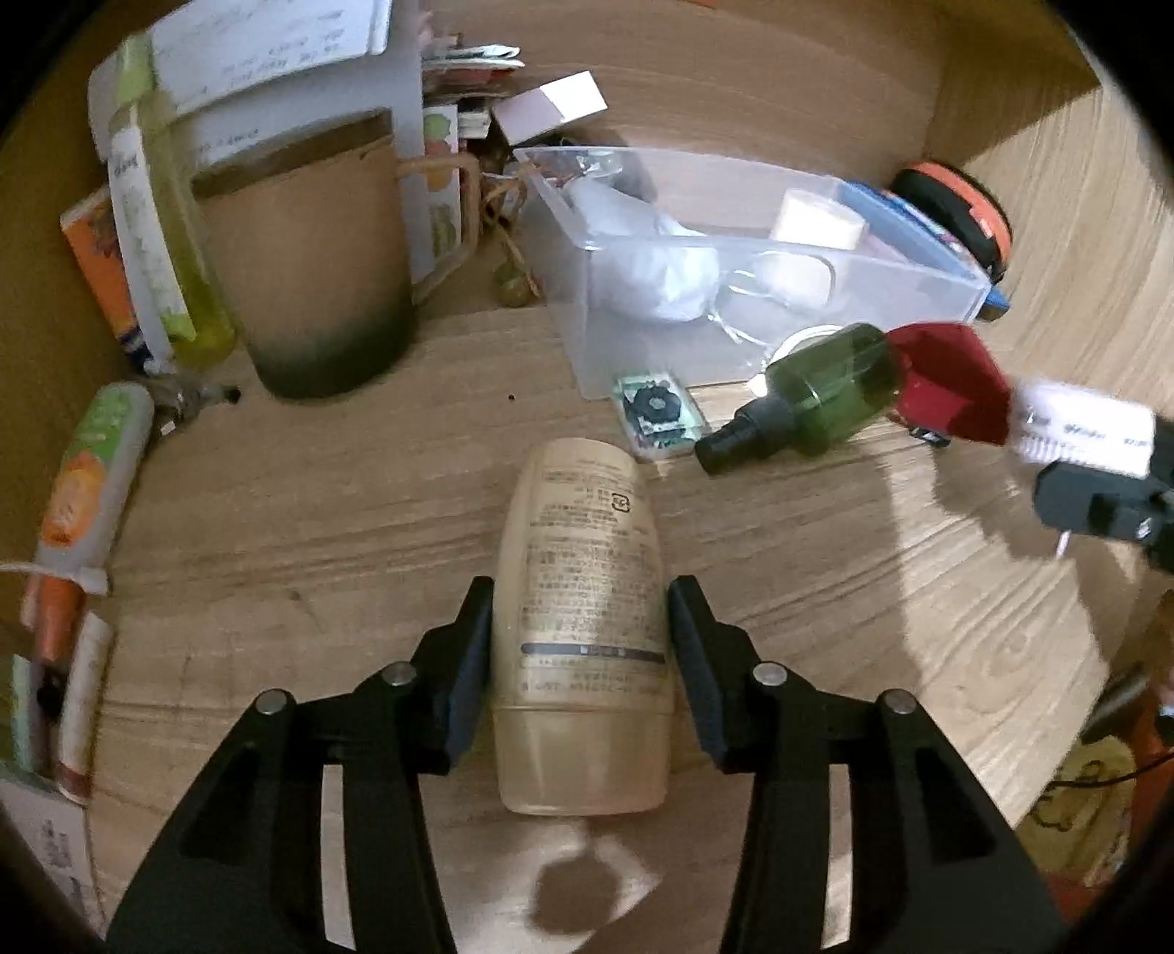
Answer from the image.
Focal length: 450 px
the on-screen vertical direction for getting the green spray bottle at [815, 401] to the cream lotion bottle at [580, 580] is down
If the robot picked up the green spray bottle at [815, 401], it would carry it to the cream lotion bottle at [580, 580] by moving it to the left in the frame.
